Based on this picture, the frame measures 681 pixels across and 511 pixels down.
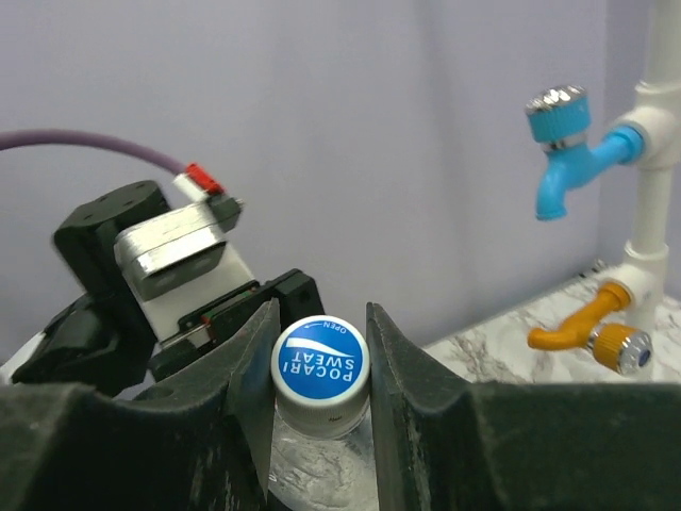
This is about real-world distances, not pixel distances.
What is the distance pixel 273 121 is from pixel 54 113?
253 millimetres

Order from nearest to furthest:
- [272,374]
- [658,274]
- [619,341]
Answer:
1. [272,374]
2. [619,341]
3. [658,274]

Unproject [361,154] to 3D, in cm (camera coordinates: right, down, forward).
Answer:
(2.5, -15.2, 61.1)

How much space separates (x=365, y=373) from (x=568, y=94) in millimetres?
248

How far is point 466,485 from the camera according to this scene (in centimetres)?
4.3

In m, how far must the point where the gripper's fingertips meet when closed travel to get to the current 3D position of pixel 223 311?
0.086

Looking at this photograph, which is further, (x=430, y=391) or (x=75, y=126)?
(x=75, y=126)

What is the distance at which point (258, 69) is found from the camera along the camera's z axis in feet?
1.705

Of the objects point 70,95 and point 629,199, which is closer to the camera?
point 70,95

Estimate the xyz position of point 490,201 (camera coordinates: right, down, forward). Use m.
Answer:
(0.253, -0.098, 0.720)

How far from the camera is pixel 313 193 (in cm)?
61.6

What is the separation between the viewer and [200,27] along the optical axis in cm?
48.1

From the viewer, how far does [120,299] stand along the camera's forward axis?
274 mm

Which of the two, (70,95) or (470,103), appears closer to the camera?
(70,95)

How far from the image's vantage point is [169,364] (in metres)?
0.189

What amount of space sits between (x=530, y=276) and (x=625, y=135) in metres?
0.573

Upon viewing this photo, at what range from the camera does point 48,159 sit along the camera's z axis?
0.494 metres

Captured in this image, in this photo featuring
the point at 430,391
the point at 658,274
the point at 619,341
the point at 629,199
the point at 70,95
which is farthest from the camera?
the point at 629,199

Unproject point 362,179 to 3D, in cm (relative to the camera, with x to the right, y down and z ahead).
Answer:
(2.8, -11.9, 62.9)

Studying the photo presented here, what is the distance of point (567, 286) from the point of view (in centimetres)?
82.7

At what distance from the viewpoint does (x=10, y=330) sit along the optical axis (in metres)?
0.569

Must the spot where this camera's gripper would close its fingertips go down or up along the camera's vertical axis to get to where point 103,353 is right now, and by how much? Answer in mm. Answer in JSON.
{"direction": "down", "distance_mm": 43}

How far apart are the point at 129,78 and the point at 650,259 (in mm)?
579

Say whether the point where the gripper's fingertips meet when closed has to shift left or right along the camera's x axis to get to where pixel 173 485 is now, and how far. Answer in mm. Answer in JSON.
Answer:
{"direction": "left", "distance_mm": 19}

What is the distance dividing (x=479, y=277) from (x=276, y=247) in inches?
15.62

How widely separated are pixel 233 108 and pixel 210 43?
7.7 centimetres

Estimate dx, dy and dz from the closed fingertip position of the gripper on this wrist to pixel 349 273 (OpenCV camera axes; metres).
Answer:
(0.015, 0.005, 0.549)
